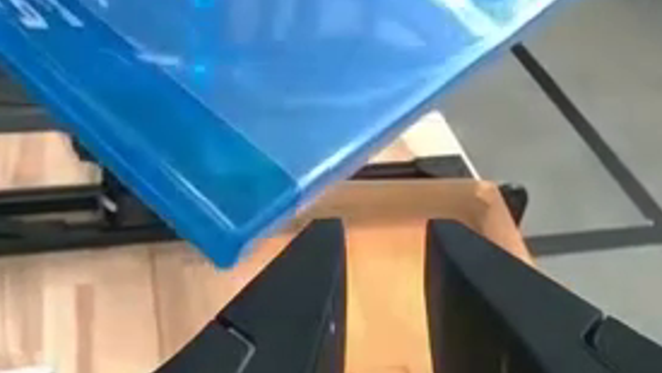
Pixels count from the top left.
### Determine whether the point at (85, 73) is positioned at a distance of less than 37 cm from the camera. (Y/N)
Y

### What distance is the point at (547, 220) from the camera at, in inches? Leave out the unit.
86.4

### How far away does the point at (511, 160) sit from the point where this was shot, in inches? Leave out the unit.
93.5

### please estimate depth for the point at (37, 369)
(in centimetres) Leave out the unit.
66.6

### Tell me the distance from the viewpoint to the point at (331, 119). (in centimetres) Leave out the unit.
15.8

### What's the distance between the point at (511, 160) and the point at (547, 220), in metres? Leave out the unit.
0.257

